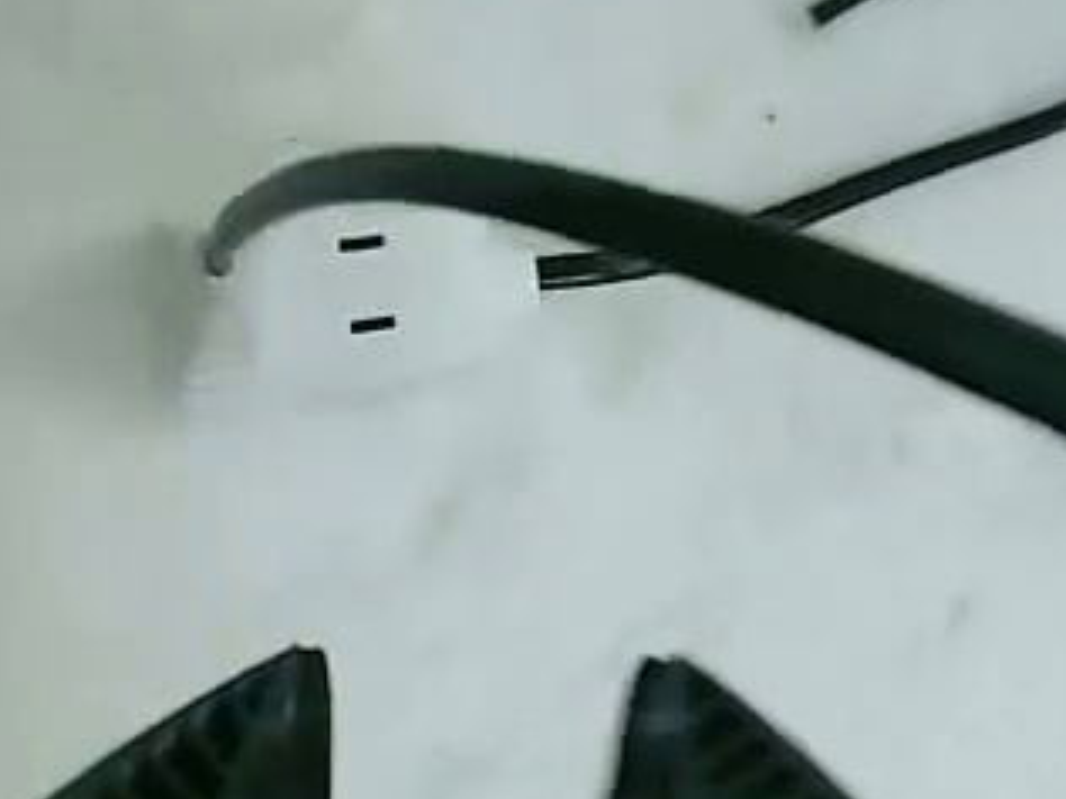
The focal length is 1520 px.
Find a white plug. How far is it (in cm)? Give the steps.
Pixel: (355, 298)
Edges: (210, 301), (538, 301)
Size in pixels = 538 - 210 = 328 px
Actual size: about 5.0 cm
Depth = focal length * actual size / size in pixels = 1520 * 5.0 / 328 = 23.2 cm
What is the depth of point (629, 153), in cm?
23.6
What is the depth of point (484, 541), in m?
0.234
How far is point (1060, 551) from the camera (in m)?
0.239
